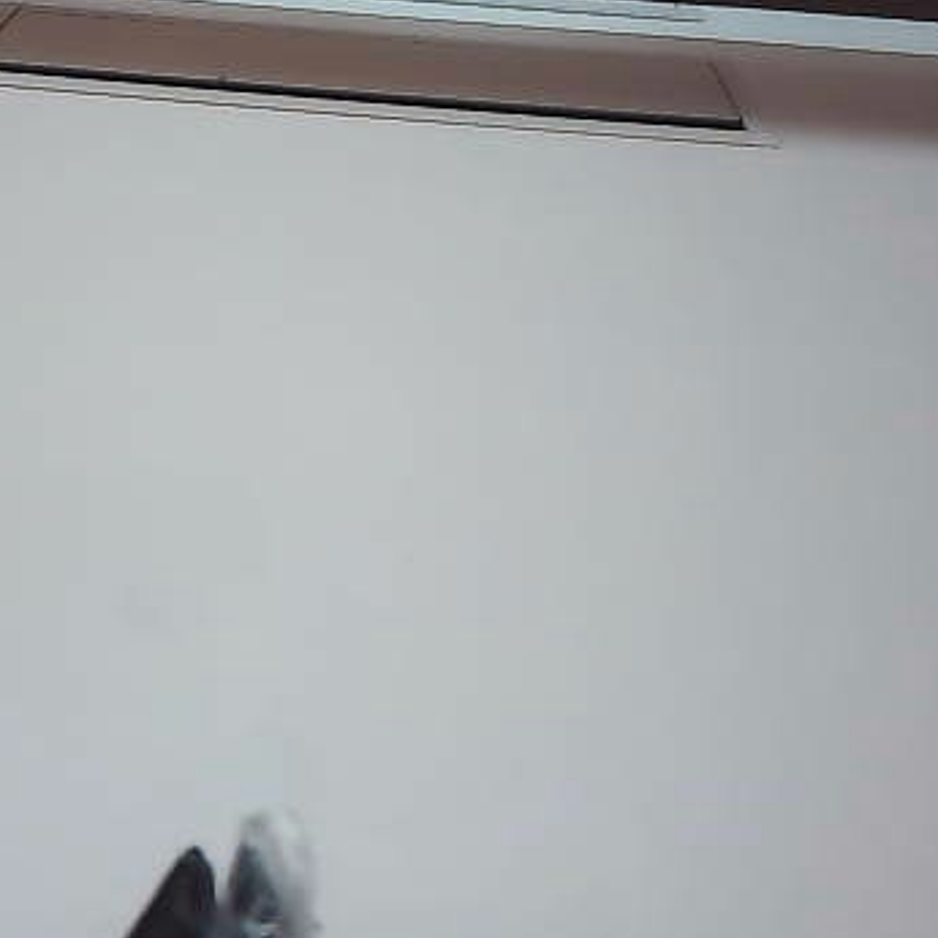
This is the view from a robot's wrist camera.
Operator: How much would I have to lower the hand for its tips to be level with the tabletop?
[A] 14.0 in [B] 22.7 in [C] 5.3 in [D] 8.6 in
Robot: C
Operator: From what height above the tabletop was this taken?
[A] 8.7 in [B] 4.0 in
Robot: A
